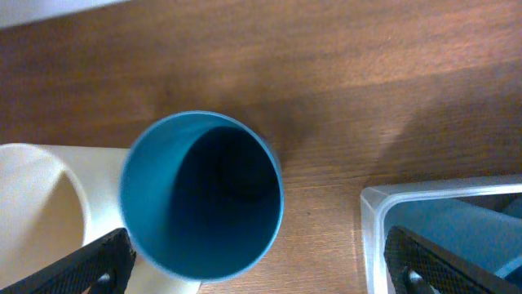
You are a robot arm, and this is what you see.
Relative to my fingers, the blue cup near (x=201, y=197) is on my left.
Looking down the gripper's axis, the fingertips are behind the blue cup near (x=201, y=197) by 5.0 inches.
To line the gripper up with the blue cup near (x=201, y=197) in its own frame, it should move 2.1 inches to the left and 3.0 inches down.
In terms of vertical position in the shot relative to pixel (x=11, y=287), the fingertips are further up.
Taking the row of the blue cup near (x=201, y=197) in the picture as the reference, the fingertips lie below it.
